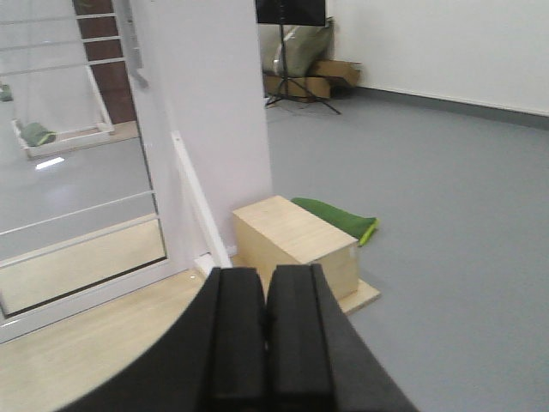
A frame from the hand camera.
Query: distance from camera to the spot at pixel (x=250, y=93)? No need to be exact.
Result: 1.6 m
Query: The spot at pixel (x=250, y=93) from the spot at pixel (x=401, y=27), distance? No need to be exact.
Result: 2.6 m
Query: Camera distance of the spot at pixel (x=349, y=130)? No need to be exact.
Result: 3.3 m
